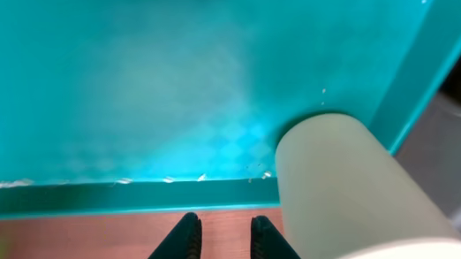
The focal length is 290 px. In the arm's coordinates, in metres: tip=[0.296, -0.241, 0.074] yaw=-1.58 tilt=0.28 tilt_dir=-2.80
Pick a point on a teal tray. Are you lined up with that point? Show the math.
Teal tray: at (134, 74)
Going straight down, the gripper lands at: (211, 95)
Offset right in the image: about -0.037 m
Offset up in the image: about 0.014 m
Image right, in the arm's axes = (cos(yaw), sin(yaw)) = (cos(-1.58), sin(-1.58)) = (-0.009, -1.000)
Image up, in the arm's axes = (-sin(yaw), cos(yaw)) = (1.000, -0.009)
Move = offset right * image right + offset up * image up = -0.037 * (-0.009, -1.000) + 0.014 * (1.000, -0.009) = (0.014, 0.037) m
Target = tip + move = (0.296, -0.241) + (0.014, 0.037) = (0.310, -0.204) m
Length of the move = sqrt(0.014^2 + 0.037^2) = 0.040 m
Lined up (within 0.02 m)? 0.040 >= 0.02, so no
